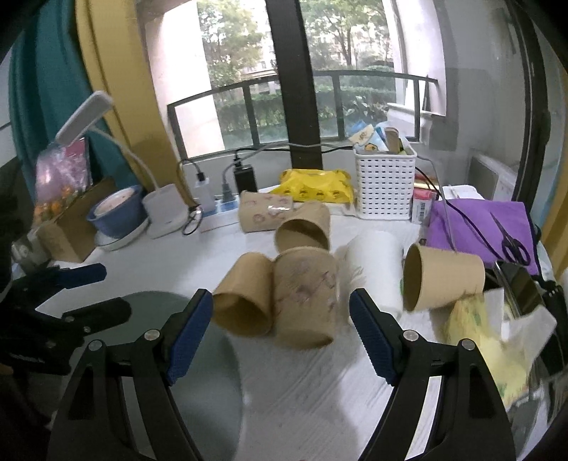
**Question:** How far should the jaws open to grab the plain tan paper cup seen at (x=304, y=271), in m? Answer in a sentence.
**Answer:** The plain tan paper cup seen at (x=304, y=271) is approximately 0.056 metres in width.

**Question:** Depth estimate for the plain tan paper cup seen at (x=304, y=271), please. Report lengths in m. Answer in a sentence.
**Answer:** The scene depth at the plain tan paper cup seen at (x=304, y=271) is 0.193 metres.

